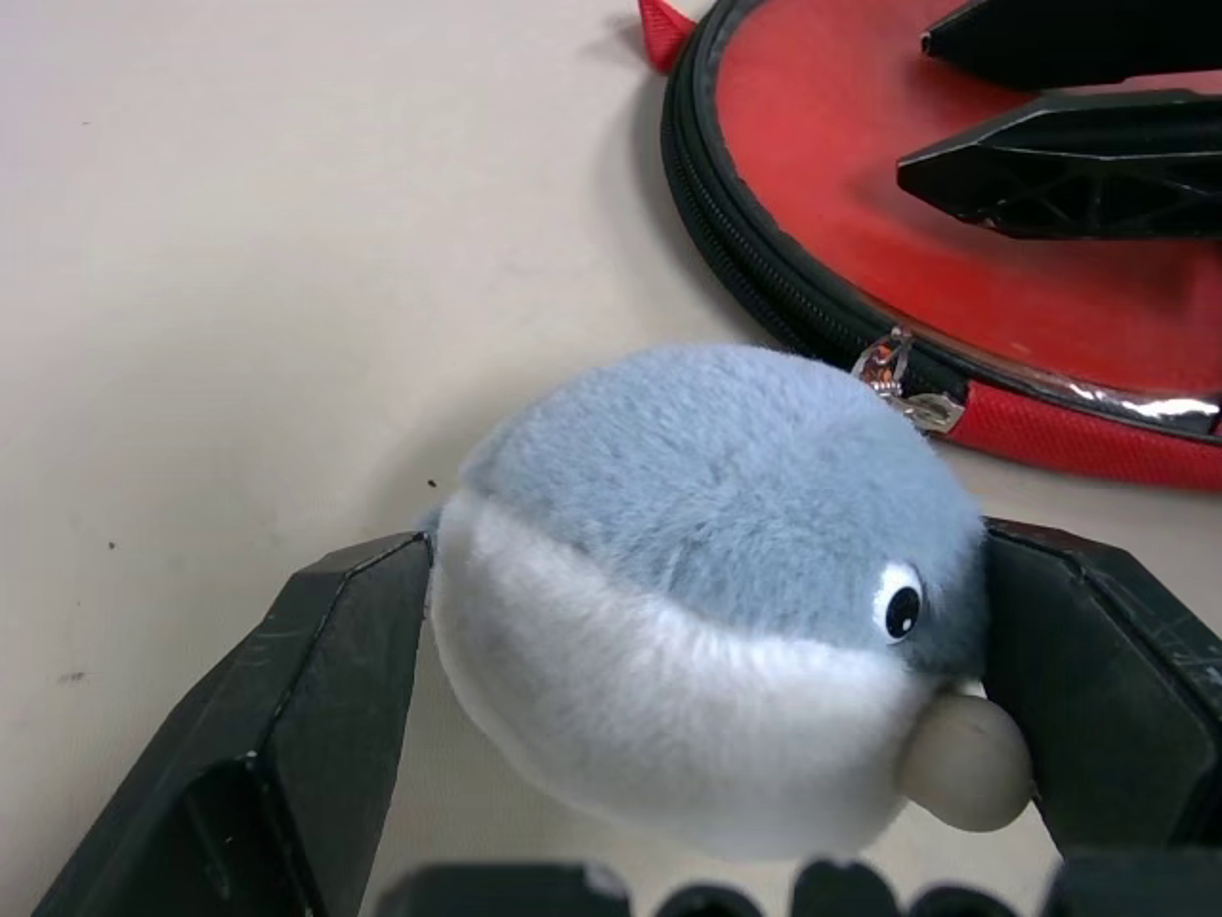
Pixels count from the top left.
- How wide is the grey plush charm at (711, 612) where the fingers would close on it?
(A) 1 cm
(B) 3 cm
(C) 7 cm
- C
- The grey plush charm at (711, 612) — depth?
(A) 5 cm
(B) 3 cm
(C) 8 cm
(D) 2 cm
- C
